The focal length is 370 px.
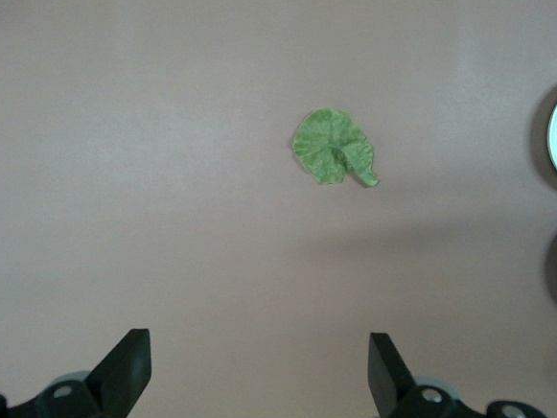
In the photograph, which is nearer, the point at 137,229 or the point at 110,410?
the point at 110,410

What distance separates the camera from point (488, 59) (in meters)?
0.565

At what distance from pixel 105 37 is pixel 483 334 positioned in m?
0.779

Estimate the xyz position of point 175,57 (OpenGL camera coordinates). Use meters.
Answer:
(-0.159, 0.236, -0.577)

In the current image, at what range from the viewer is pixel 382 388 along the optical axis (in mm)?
127

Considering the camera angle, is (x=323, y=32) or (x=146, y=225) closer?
(x=323, y=32)

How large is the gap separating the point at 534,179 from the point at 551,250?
0.400ft

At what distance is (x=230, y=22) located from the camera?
56.9 centimetres

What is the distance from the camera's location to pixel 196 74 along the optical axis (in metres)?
0.580

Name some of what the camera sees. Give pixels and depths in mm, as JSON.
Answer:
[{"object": "crinkled green lettuce", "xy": [334, 149], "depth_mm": 582}]

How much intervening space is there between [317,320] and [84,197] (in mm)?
434

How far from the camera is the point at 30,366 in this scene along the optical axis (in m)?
0.644

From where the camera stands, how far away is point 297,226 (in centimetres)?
60.4

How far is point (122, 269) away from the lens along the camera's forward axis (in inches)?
24.38

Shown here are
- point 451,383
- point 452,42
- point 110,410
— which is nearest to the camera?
point 110,410

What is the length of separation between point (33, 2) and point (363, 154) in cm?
56.1

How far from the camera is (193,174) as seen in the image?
59.8 centimetres

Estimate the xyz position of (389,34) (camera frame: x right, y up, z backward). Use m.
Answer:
(0.171, 0.267, -0.565)
